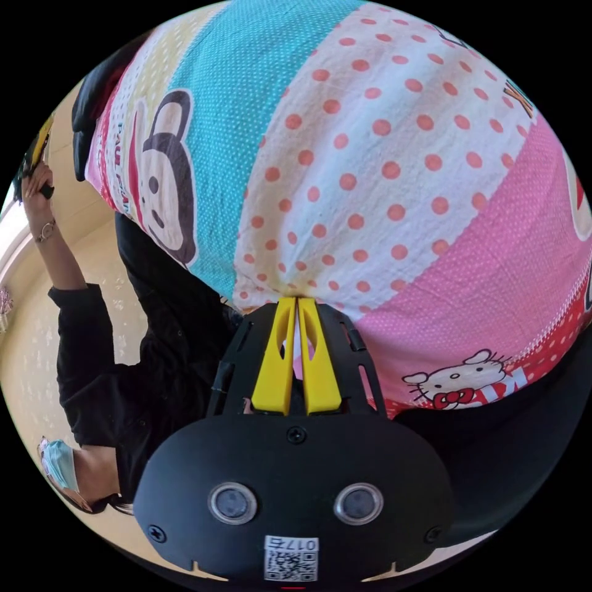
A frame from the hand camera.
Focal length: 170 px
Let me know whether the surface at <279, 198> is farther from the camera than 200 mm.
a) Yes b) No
b) No

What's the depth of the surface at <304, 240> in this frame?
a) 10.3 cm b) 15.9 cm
a) 10.3 cm

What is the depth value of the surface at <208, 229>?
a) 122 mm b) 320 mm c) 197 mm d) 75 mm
a) 122 mm

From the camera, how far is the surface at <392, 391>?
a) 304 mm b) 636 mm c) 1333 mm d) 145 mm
d) 145 mm

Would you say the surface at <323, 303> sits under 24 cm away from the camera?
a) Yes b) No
a) Yes

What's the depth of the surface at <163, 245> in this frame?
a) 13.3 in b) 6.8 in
b) 6.8 in

